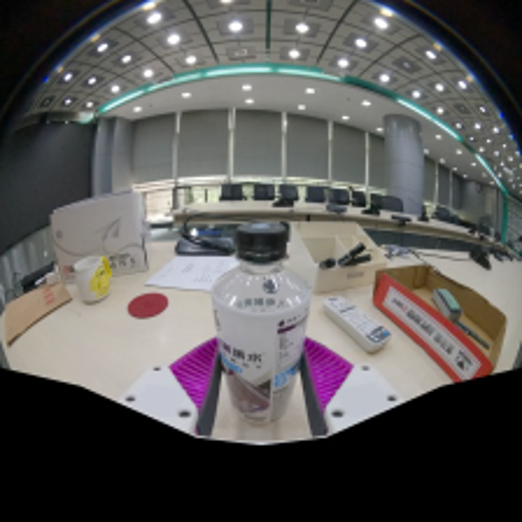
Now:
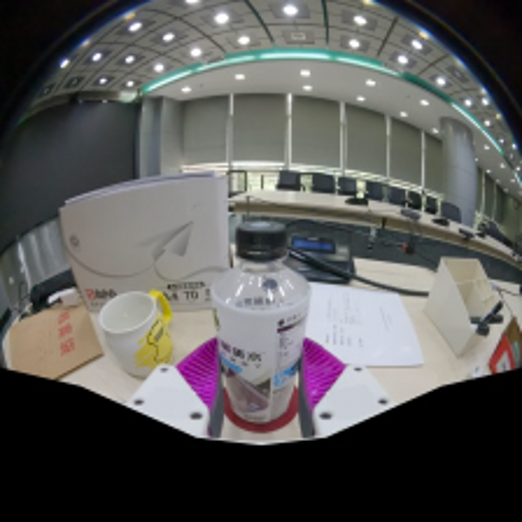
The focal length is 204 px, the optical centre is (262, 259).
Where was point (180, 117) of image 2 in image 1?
[131, 137]
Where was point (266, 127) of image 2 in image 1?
[210, 142]
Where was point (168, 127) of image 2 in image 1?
[120, 146]
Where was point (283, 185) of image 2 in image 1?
[225, 197]
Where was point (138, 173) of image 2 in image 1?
[93, 192]
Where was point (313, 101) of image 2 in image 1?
[256, 113]
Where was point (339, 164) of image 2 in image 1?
[280, 172]
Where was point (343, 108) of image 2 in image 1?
[285, 118]
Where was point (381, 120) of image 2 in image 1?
[322, 125]
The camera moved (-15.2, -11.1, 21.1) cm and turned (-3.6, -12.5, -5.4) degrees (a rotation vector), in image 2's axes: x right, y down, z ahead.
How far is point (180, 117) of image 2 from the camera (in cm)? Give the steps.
Match in image 1: (131, 137)
Lens distortion: too large to triangulate
Depth by eye ~ 378.2 cm
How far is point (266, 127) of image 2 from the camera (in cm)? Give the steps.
Match in image 1: (210, 142)
Lens distortion: too large to triangulate
Depth by eye ~ 406.6 cm
